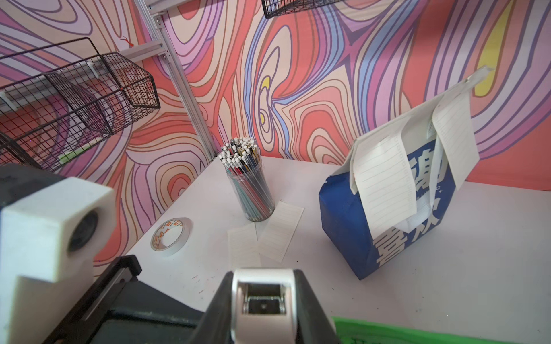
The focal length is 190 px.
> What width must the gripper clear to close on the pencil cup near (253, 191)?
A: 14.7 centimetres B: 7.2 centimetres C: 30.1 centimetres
B
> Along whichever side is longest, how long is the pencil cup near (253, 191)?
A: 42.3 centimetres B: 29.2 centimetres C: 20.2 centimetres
C
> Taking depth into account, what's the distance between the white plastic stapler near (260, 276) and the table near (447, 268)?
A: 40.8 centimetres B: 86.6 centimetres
A
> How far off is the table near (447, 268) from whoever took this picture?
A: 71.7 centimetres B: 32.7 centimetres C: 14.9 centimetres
B
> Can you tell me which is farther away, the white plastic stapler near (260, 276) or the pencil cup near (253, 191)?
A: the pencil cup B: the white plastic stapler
A
